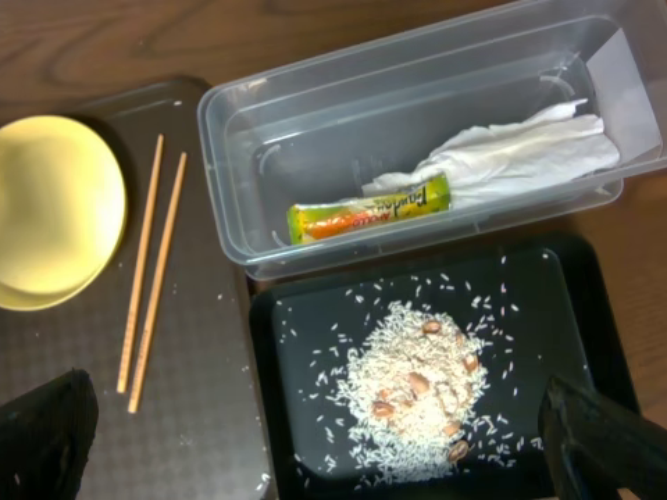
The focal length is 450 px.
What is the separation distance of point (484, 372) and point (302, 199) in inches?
8.31

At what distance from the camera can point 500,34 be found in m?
0.336

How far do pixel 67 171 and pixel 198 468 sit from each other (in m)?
0.306

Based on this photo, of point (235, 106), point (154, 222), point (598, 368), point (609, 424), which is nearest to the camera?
point (609, 424)

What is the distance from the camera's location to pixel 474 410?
0.366 meters

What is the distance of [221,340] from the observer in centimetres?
39.3

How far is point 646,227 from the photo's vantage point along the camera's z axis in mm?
379

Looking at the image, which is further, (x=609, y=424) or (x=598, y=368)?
(x=598, y=368)

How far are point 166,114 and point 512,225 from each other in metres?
0.332

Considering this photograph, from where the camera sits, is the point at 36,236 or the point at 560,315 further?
the point at 36,236

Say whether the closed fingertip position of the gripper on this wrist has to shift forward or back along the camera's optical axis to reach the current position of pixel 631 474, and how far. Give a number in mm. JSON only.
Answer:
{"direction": "back", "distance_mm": 24}

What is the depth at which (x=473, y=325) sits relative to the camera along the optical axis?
0.376 meters

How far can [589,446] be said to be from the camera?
0.266ft

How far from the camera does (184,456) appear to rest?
38.3 centimetres

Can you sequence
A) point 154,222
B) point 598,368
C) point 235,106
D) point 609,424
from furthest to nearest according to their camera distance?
point 154,222 → point 598,368 → point 235,106 → point 609,424

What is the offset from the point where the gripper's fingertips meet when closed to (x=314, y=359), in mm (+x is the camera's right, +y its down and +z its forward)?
(-11, 58, 289)

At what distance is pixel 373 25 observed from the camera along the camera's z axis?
0.423 metres

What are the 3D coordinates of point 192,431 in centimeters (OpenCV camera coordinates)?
(-12.3, 15.7, 38.5)

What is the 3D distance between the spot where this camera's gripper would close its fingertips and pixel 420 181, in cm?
29.1

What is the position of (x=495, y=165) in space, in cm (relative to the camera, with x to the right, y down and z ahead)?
(13.0, -6.8, 37.0)

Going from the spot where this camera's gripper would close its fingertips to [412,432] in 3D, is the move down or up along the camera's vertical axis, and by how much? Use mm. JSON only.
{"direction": "down", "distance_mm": 113}

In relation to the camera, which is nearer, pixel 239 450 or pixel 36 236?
pixel 239 450

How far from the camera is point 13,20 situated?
458 millimetres

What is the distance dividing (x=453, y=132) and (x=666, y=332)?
9.15 inches

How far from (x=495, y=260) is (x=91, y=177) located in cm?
38.0

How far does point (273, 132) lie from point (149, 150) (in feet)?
0.408

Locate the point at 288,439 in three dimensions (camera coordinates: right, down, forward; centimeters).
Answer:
(-3.8, 15.9, 37.6)
